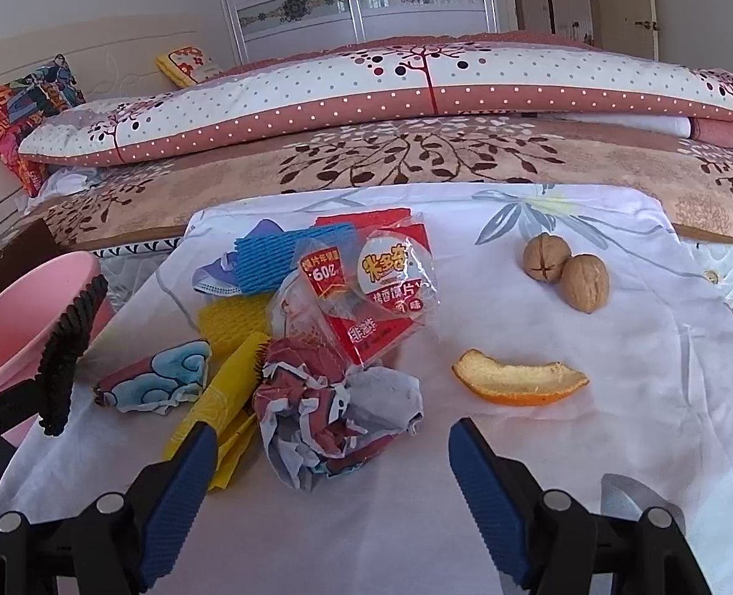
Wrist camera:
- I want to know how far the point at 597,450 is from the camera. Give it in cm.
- Depth: 14.8 centimeters.
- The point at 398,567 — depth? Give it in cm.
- The camera is 12.1 centimeters from the point at 398,567.
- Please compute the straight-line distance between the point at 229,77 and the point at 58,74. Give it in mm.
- Straight line: 720 millimeters.
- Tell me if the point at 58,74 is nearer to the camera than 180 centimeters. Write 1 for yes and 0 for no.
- 1
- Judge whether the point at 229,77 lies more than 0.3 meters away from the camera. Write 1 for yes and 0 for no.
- 1
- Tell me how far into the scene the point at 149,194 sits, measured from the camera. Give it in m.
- 0.521 meters, roughly.
